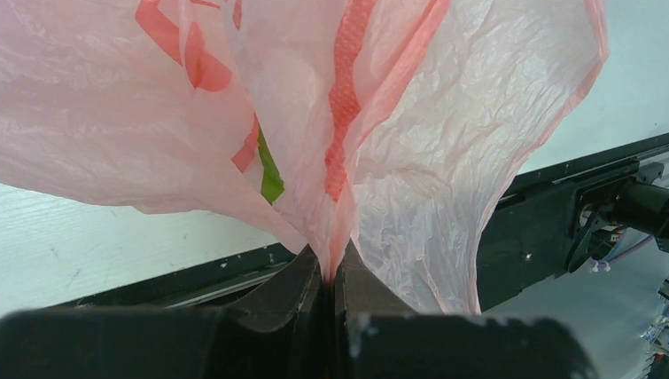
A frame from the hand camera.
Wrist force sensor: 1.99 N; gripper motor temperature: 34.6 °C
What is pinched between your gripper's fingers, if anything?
A thin pinkish plastic bag

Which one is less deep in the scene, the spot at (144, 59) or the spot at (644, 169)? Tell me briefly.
Should be the spot at (144, 59).

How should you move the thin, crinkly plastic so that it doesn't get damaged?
Slowly and gently, without snagging it

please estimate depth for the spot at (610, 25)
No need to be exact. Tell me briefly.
Close to 0.40 m.

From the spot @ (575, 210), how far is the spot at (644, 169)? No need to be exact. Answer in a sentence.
My estimate is 0.15 m.

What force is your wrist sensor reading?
1.99 N

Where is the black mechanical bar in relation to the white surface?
The black bar runs along the lower edge of the white surface.

